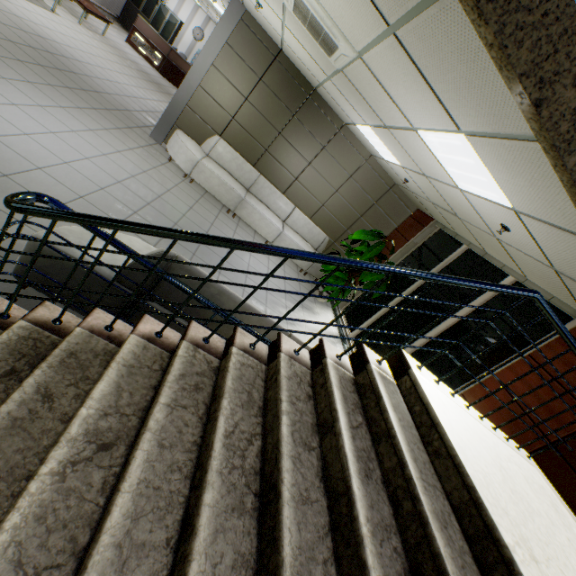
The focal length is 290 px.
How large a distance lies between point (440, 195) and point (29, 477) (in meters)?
5.60

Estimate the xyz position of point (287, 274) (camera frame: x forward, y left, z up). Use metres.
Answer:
(7.05, 0.01, 0.34)

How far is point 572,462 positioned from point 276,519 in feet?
11.6

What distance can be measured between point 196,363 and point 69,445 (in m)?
0.75

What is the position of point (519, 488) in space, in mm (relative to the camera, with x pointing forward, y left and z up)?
(2055, -1653, -1429)

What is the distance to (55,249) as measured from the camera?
2.04 m

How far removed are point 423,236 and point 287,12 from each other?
5.31 meters

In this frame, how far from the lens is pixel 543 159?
188cm

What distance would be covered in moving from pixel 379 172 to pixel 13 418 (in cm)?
789

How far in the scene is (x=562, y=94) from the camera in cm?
143

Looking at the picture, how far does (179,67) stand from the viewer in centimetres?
1311

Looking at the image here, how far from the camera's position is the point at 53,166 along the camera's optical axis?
3.64 m

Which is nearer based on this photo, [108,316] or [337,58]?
[108,316]

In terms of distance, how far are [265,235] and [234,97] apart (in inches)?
123

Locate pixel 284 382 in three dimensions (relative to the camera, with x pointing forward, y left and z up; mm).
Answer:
(1852, 20, -610)

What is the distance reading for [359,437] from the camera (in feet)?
5.57

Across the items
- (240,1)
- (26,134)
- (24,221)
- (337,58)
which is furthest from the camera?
(240,1)

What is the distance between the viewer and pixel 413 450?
1.68m

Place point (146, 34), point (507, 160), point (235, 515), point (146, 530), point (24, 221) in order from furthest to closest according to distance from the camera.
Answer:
point (146, 34)
point (507, 160)
point (24, 221)
point (235, 515)
point (146, 530)

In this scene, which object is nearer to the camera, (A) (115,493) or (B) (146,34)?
(A) (115,493)

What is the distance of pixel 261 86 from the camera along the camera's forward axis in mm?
6387

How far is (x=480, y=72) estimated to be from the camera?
5.65ft
